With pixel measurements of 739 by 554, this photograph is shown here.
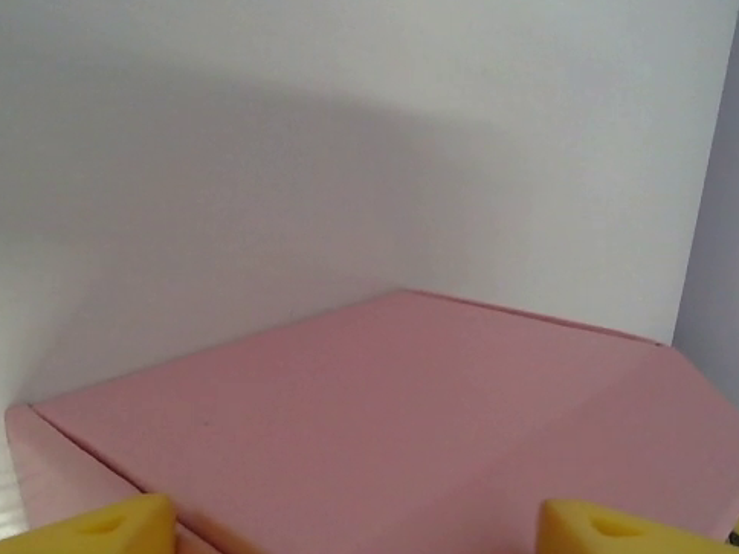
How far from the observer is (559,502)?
8.6cm

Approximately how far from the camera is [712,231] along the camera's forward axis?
61.0 centimetres

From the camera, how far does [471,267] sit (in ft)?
0.927

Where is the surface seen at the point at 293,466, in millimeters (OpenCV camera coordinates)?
(-14, 34, 107)

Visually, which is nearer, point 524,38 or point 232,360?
point 232,360

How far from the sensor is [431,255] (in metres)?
0.255

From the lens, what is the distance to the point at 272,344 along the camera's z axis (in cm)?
17.8

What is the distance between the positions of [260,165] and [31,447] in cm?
9.7

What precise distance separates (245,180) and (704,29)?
0.468 meters

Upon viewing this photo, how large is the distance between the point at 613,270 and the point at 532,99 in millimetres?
186

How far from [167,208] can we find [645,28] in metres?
0.358

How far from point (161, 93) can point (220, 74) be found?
0.064ft

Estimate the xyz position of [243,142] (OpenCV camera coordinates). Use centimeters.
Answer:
(-3.6, -3.8, 17.3)

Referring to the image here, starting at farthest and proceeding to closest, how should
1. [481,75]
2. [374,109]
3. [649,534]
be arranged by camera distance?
[481,75]
[374,109]
[649,534]

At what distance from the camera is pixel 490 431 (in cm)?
12.4

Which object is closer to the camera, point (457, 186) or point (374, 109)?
point (374, 109)

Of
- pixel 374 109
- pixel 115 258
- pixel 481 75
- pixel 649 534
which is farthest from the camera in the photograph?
pixel 481 75

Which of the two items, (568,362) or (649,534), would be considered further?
(568,362)

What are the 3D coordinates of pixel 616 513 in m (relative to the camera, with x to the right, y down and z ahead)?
(0.034, 0.033, 0.082)

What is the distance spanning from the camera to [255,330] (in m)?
0.187

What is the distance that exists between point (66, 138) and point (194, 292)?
0.052 m

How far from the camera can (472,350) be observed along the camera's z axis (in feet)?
0.566

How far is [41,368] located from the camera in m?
0.138
